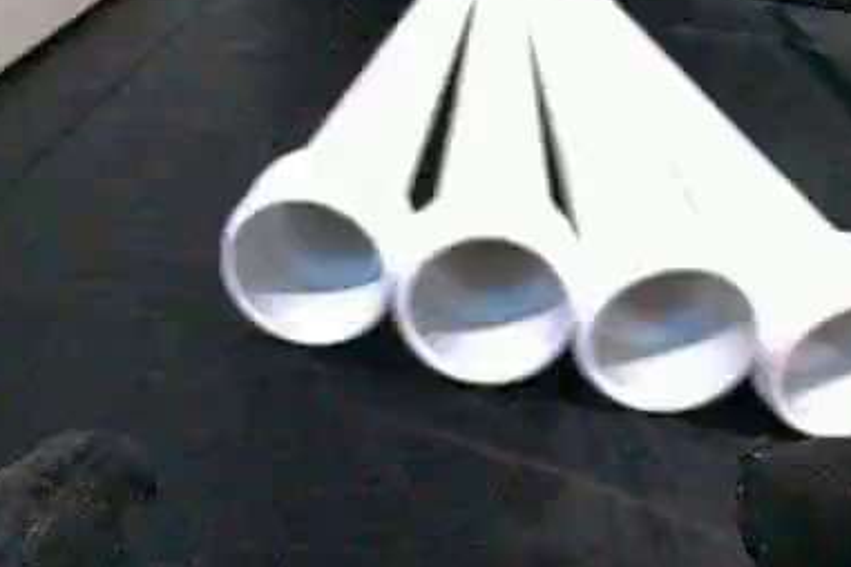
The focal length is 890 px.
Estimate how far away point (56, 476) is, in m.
0.085
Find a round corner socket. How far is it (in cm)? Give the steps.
Position in the image: (302, 242)
Endpoints: (233, 215), (389, 291)
Size in the image = √((389 - 233)² + (291 - 215)²) = 174 px
True size ≈ 5.0 cm
Distance = focal length × true size / size in the image = 890 × 5.0 / 174 = 25.6 cm
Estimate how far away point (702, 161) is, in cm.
31.3
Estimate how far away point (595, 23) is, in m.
0.450
